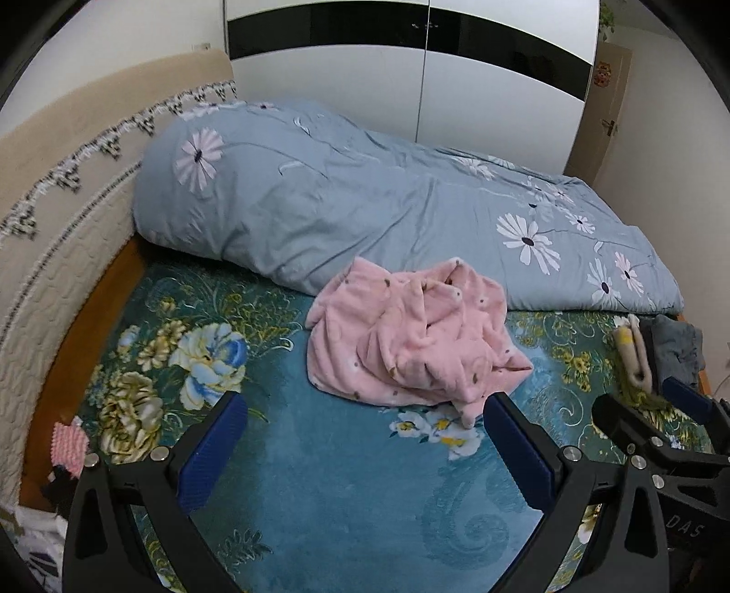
Q1. Can you tell me which is farther away, the point at 176,343 or the point at 391,127?
A1. the point at 391,127

Q2. Can you tell me which is farther away, the point at 226,479 or the point at 522,281?
A2. the point at 522,281

Q3. Can you tell me which is farther away, the point at 282,112 or the point at 362,310?
A3. the point at 282,112

